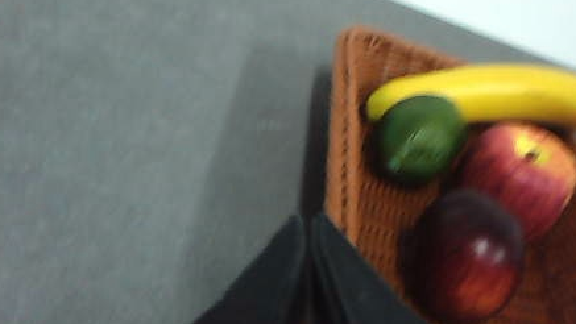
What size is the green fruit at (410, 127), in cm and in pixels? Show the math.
True size ≈ 5.3 cm
Edges: (395, 104), (440, 171)
Size in pixels = √((440 - 395)² + (171 - 104)²) = 81 px
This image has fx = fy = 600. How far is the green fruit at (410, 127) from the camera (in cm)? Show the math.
Depth = focal length × true size / size in pixels = 600 × 5.3 / 81 = 39.3 cm
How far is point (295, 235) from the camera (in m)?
0.111
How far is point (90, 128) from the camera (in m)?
0.361
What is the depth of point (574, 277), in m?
0.368
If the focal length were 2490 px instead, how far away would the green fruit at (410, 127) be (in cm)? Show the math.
Depth = focal length × true size / size in pixels = 2490 × 5.3 / 81 = 162.9 cm
